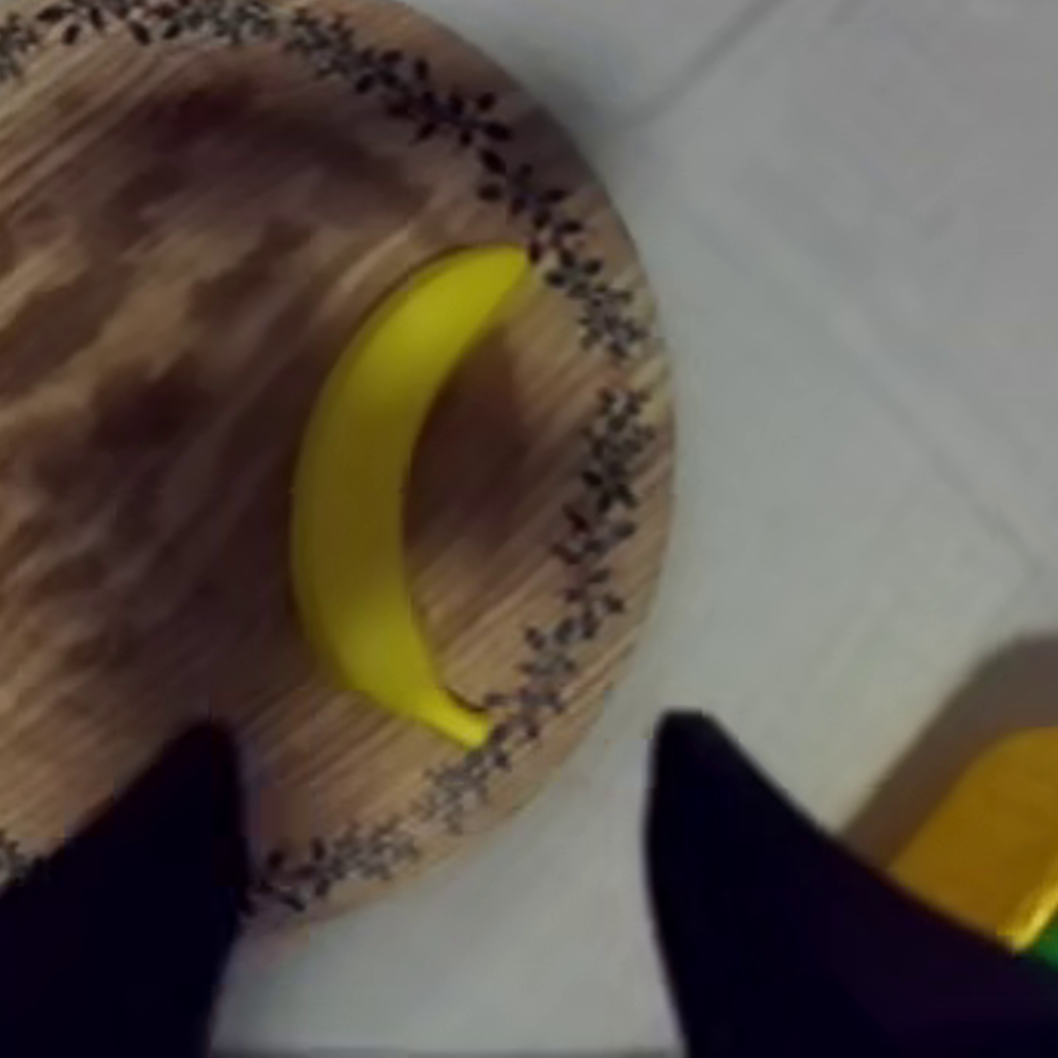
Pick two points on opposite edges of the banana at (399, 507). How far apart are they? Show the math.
Real size: about 12.2 cm
Endpoints: (383, 702), (420, 272)
Size in the image = sqrt((420 - 383)^2 + (702 - 272)^2) = 432 px
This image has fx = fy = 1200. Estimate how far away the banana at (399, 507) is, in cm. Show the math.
Depth = focal length * real size / size in the image = 1200 * 12.2 / 432 = 33.9 cm
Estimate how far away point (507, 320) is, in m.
0.355
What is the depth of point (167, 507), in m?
0.349
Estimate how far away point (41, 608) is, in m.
0.344
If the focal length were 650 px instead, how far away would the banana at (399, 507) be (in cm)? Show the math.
Depth = focal length * real size / size in the image = 650 * 12.2 / 432 = 18.4 cm
